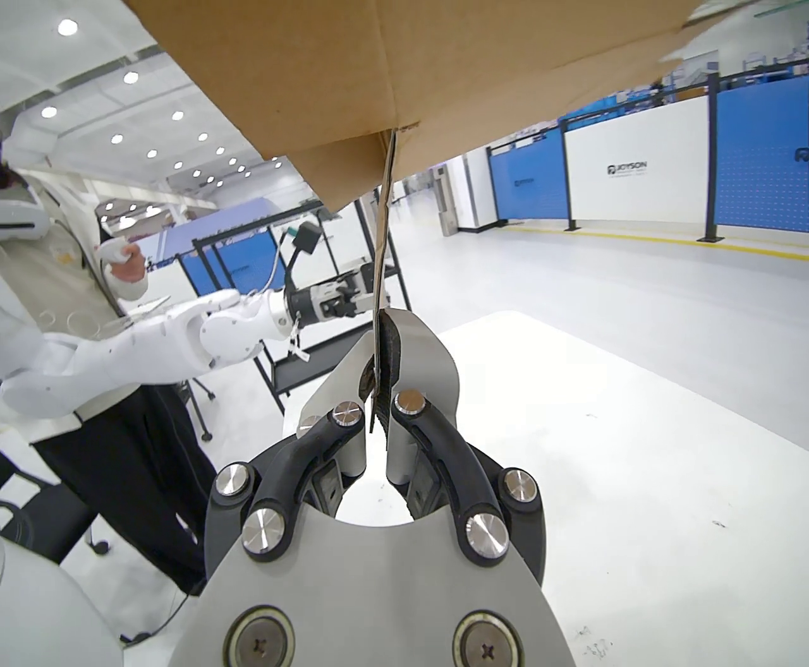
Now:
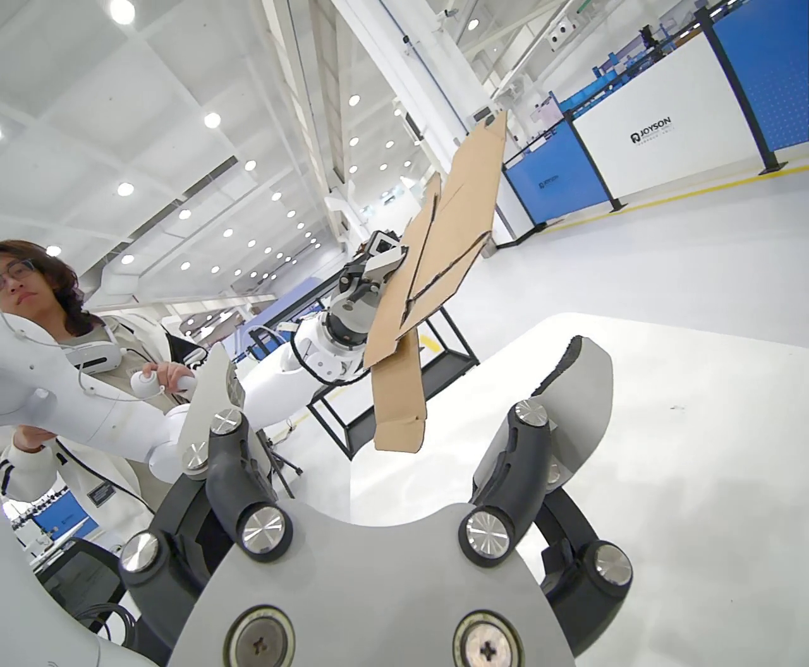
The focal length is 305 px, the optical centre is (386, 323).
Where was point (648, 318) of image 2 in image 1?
[568, 333]
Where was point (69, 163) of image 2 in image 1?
out of view
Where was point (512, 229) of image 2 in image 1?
[477, 216]
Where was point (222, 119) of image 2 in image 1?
out of view
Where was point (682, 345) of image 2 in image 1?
[604, 366]
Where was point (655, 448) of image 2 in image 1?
[564, 441]
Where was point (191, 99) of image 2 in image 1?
out of view
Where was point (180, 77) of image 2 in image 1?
out of view
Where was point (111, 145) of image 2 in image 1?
out of view
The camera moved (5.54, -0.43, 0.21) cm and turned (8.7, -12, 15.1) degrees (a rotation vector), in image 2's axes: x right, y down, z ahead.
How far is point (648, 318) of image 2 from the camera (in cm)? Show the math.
In image 1: (568, 333)
Lens distortion: too large to triangulate
Depth by eye ≈ 147.0 cm
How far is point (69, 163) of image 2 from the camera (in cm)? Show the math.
In image 1: out of view, so can't triangulate
Depth by eye ≈ 266.4 cm
